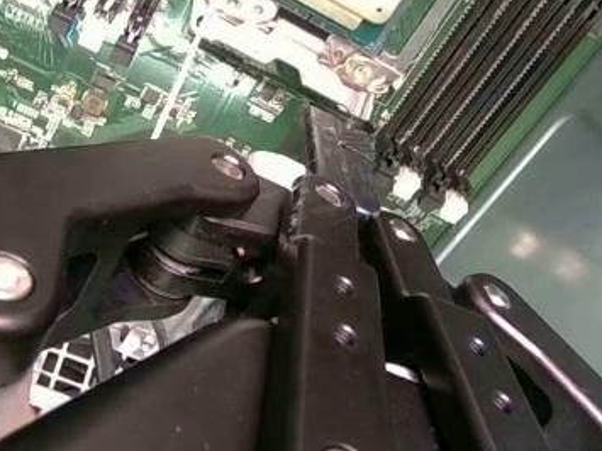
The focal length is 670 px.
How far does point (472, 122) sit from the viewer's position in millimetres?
235

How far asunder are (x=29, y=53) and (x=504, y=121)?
16.4cm

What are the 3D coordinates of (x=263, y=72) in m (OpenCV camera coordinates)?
(-0.013, -0.052, 0.225)

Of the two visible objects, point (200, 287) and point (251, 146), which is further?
point (251, 146)

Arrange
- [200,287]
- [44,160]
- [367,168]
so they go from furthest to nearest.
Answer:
[367,168] → [200,287] → [44,160]

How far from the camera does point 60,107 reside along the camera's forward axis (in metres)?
0.229

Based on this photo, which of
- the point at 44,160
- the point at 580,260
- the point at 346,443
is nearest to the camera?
the point at 346,443

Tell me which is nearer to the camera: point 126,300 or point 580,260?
point 126,300

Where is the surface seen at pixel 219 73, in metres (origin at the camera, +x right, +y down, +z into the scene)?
(-0.028, -0.052, 0.224)

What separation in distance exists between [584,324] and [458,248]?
0.074 meters

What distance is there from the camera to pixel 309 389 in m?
0.073

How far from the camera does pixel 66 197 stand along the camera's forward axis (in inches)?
3.36

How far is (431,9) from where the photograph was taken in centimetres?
21.3

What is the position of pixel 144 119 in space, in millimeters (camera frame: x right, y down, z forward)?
(-55, -38, 233)

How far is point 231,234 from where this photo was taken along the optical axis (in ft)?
0.363

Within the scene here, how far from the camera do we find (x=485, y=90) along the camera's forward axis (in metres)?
0.228

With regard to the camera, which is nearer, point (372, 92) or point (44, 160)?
point (44, 160)

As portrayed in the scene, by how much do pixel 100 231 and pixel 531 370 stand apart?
7.1cm

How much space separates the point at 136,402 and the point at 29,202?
2.9 centimetres

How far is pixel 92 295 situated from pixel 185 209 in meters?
0.019

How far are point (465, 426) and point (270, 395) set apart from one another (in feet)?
0.083

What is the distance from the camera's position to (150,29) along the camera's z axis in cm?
21.4

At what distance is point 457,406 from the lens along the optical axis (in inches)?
3.40
